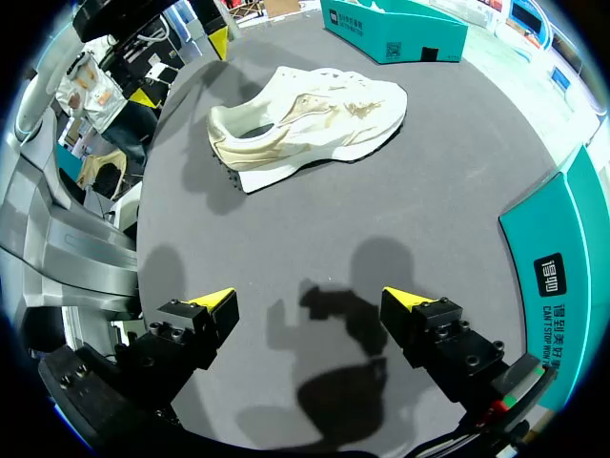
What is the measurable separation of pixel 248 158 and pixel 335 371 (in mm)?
269

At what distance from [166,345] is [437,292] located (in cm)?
25.2

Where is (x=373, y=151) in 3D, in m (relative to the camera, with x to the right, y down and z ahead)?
(0.088, -0.094, 0.259)

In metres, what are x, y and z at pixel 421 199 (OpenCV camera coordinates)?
(0.146, -0.025, 0.233)

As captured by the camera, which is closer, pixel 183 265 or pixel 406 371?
pixel 406 371

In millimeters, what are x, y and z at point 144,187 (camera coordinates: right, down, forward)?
(-381, -73, 348)

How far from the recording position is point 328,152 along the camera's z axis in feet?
0.817

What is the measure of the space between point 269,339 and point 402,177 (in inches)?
10.54

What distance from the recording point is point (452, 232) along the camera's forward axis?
211 mm

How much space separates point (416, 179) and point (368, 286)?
0.155m

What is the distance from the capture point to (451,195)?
0.226 m

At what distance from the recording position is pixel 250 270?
244 mm

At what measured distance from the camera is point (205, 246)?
267 mm

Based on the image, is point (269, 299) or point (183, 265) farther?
point (183, 265)

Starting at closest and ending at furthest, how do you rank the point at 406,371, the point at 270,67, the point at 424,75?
the point at 406,371
the point at 424,75
the point at 270,67

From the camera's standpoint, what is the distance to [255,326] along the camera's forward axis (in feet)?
0.716

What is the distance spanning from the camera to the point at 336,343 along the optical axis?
0.197 meters

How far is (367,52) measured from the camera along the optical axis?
355 millimetres

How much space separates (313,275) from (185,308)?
6.84 inches

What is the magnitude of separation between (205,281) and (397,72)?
53.6 centimetres

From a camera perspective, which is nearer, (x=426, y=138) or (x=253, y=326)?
(x=253, y=326)

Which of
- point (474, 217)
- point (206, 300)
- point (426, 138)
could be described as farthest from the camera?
point (426, 138)

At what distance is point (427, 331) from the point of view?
60 millimetres
